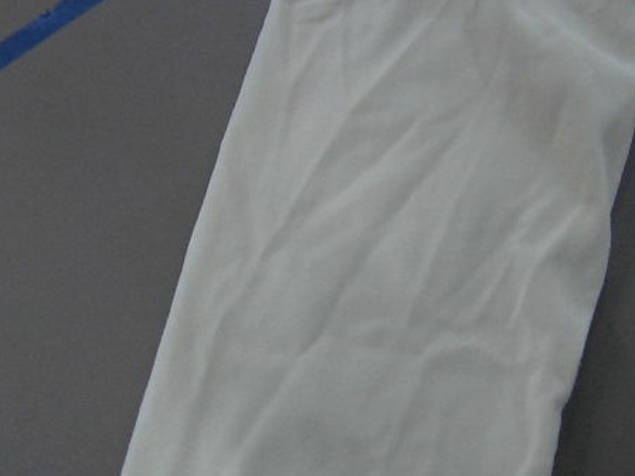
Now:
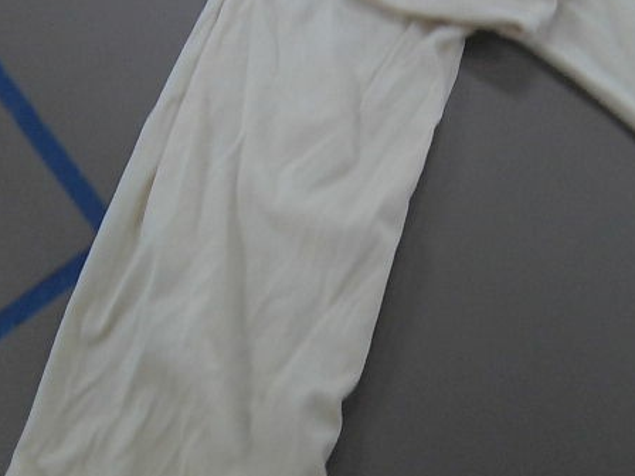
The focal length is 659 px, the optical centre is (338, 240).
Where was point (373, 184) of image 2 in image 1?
out of view
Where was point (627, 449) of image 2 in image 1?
out of view
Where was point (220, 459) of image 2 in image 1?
out of view
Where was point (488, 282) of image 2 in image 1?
out of view
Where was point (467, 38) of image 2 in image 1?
out of view
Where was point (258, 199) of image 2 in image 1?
out of view
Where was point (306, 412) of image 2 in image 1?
out of view
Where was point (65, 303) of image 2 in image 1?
out of view
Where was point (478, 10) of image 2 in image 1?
out of view
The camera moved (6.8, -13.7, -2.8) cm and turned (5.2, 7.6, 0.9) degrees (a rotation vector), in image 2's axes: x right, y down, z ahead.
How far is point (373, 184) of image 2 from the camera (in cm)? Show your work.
Match in image 1: out of view, so can't triangulate
Estimated depth ~ 28.3 cm
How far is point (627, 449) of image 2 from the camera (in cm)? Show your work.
Match in image 1: out of view, so can't triangulate
Estimated depth ~ 24.9 cm
